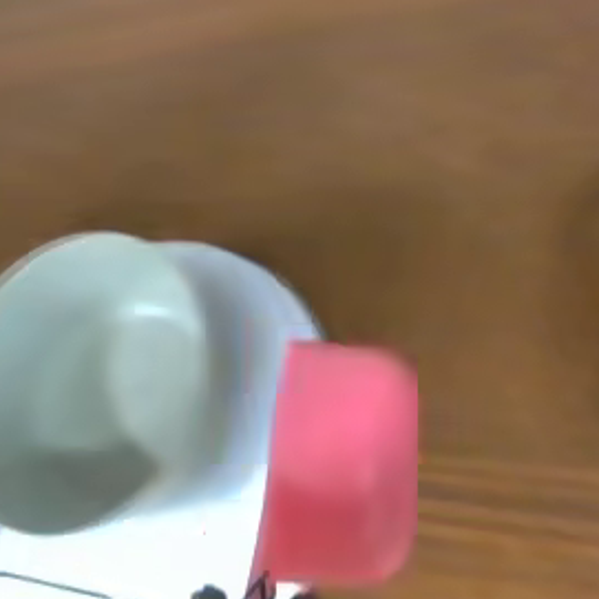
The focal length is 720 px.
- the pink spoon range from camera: 4.4 inches
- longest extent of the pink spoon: 1.5 inches
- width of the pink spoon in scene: 0.9 inches
